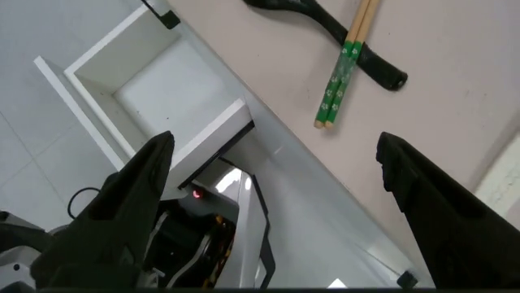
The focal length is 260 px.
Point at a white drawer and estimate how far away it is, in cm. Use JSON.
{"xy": [149, 85], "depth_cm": 68.5}
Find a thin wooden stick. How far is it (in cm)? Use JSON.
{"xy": [333, 85], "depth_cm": 19.7}
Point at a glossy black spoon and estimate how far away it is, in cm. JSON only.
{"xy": [388, 76], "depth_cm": 21.5}
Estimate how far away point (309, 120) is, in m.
0.225
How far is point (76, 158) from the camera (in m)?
1.078
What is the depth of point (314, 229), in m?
0.937
